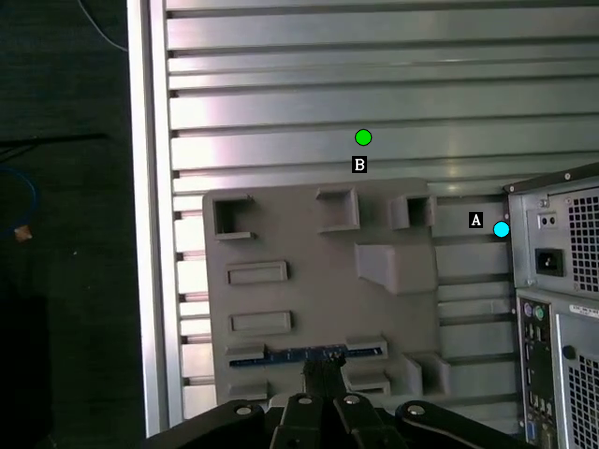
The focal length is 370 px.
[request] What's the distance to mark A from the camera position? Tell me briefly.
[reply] Along the camera's viewing axis, mark A is 14.4 inches out.
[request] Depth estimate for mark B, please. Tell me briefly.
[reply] From the lens, mark B is about 14.3 inches away.
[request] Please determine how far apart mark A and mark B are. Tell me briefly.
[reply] As the crow flies, mark A to mark B is 6.5 inches.
